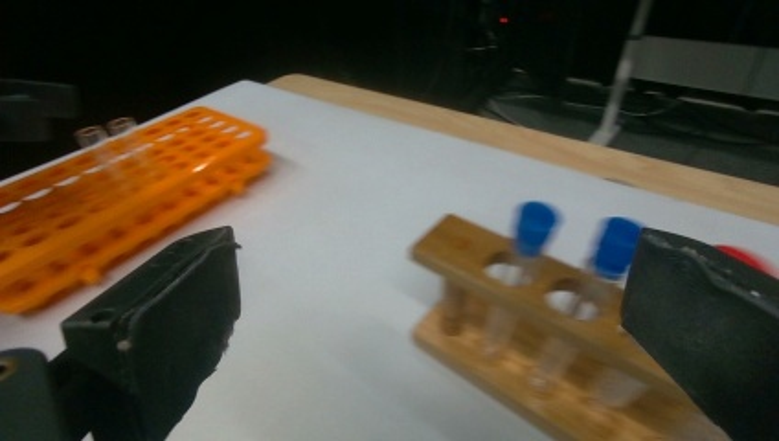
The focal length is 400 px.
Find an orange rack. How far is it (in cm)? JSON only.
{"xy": [90, 208], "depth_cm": 30.7}
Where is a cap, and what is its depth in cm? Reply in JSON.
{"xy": [537, 215], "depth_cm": 15.4}
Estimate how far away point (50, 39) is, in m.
0.84
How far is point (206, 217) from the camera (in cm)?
36.5
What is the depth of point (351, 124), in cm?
49.0
